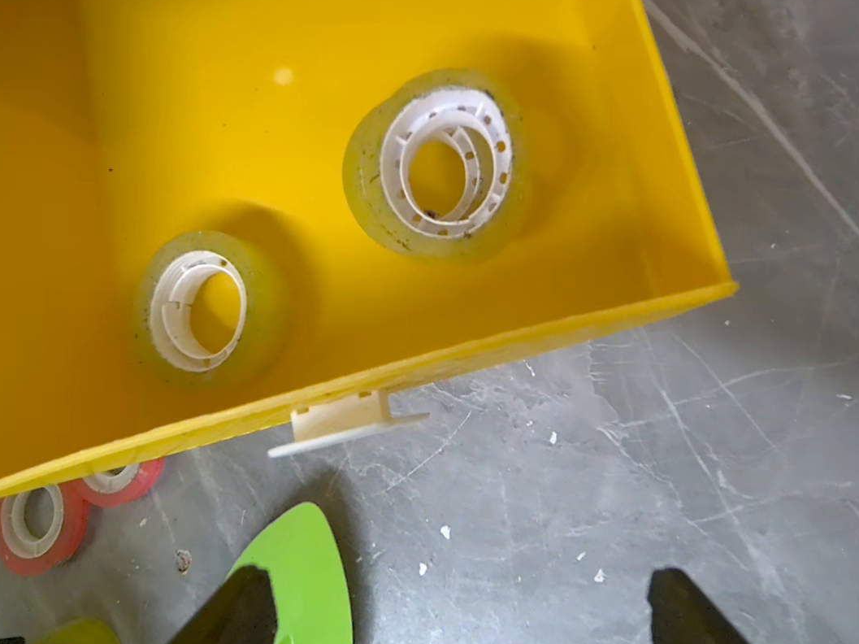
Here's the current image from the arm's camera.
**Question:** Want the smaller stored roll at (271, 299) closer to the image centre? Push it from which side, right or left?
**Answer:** left

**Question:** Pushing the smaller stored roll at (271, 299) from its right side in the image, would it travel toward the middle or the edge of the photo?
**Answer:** the edge

